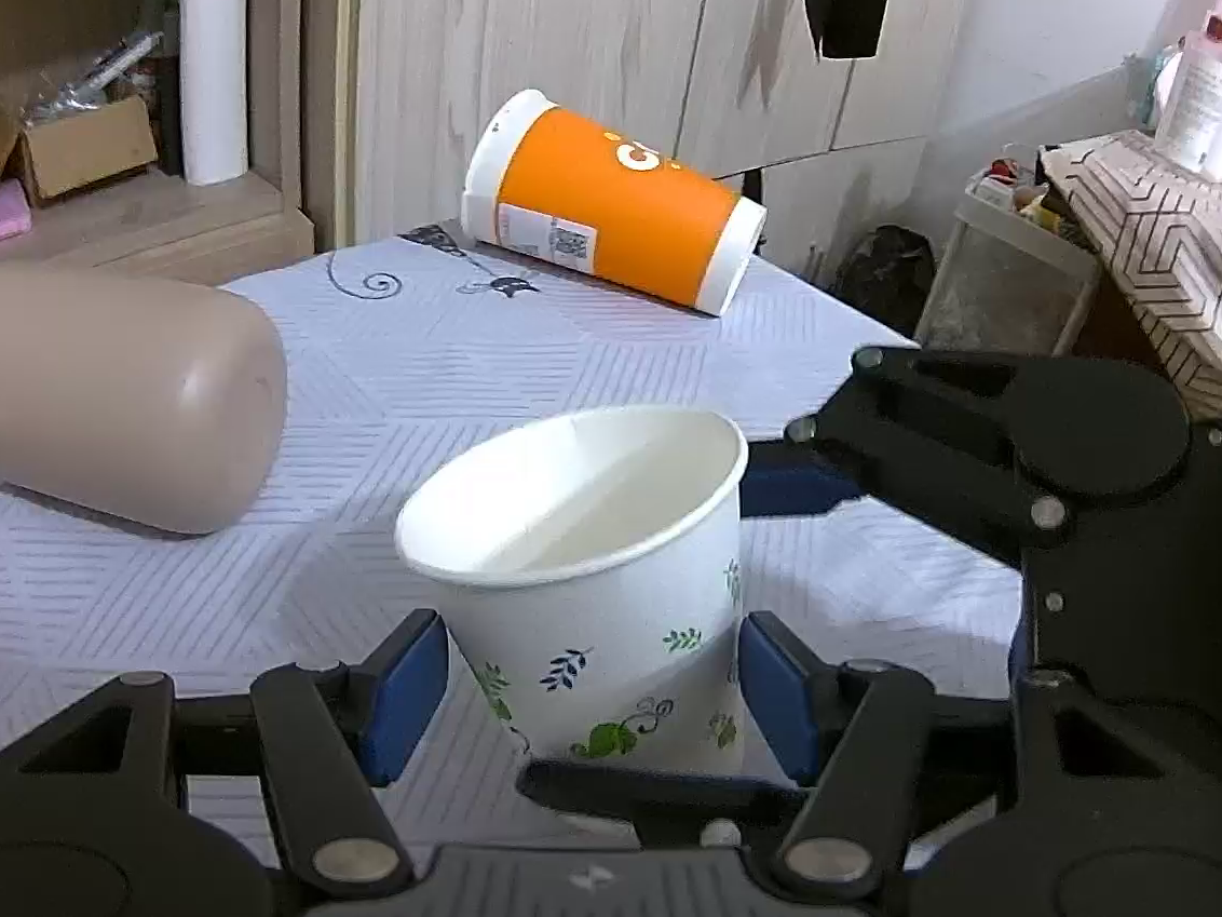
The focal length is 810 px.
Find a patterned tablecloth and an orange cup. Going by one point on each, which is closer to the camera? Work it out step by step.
Patterned tablecloth: pixel (383, 378), depth ≈ 31.4 cm
Orange cup: pixel (610, 211), depth ≈ 36.3 cm
Depths: 31.4 < 36.3
Answer: patterned tablecloth
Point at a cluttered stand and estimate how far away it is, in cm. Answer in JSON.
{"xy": [1150, 248], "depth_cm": 55.1}
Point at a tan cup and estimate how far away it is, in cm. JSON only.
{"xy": [113, 410], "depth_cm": 19.6}
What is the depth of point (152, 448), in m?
0.20
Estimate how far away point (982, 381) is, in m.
0.17
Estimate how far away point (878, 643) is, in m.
0.24
